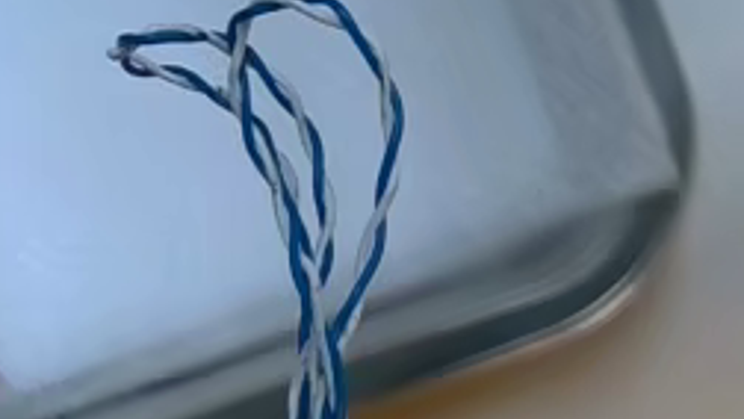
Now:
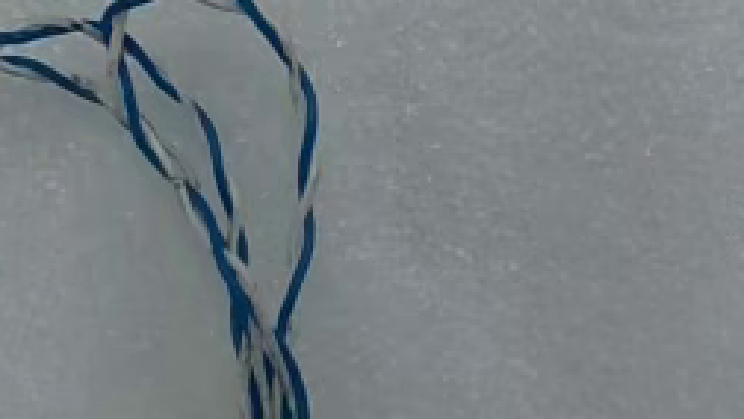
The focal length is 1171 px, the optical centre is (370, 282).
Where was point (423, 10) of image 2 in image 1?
out of view
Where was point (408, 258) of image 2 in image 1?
out of view
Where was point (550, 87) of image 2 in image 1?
out of view
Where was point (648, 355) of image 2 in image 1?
out of view
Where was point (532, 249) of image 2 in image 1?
out of view
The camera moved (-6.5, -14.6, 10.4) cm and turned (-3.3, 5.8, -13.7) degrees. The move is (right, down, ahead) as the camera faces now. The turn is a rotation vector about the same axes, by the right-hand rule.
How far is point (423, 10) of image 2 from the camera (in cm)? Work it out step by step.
In image 1: out of view, so can't triangulate
Estimated depth ≈ 12.6 cm
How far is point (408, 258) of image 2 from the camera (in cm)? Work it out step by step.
In image 1: out of view, so can't triangulate
Estimated depth ≈ 13.0 cm
